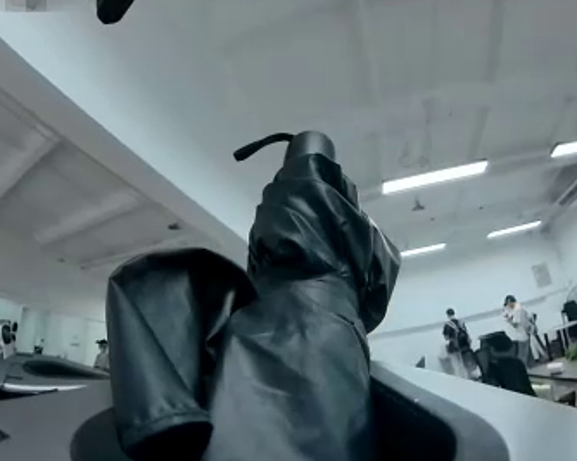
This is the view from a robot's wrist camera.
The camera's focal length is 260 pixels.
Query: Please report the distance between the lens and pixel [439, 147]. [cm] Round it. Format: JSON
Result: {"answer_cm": 326}
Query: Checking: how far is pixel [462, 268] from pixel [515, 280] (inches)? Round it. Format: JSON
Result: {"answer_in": 52}
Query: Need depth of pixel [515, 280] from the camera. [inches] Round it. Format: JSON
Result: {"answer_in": 188}
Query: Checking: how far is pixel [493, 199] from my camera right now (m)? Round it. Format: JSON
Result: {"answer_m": 4.33}
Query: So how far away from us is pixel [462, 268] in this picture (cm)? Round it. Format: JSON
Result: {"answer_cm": 535}
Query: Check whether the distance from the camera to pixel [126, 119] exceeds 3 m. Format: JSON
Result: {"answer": false}
